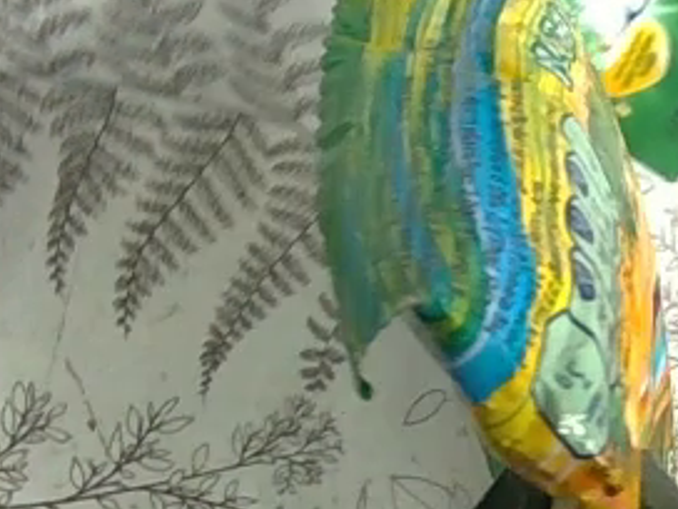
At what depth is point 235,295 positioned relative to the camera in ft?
0.677

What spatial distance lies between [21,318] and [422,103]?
9.9cm

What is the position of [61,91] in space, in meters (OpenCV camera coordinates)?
(-0.043, -0.026, 0.192)

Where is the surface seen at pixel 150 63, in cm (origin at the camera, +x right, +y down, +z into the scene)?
(-3.1, -3.2, 20.1)

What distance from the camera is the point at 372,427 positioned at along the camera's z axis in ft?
0.726

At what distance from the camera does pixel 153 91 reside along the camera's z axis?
0.201 meters

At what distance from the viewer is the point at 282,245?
0.698 ft

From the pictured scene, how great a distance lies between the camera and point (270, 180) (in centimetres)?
21.2

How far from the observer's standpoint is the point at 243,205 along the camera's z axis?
0.685 feet

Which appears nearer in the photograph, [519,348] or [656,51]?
[519,348]

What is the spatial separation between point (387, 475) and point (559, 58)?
123 millimetres

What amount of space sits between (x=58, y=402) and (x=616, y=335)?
108mm

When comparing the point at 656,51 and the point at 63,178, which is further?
the point at 656,51

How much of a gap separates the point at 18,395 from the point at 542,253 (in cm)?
10.8

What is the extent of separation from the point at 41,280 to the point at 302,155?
55mm

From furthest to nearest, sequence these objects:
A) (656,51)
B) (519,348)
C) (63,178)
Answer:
(656,51) > (63,178) > (519,348)

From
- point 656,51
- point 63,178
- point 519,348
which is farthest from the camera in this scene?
point 656,51

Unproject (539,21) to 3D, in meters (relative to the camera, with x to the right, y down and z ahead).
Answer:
(0.023, -0.026, 0.121)

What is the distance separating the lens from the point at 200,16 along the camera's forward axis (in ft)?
0.681

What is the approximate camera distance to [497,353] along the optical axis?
0.094 meters

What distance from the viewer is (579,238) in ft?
0.352

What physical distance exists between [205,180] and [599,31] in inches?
3.70
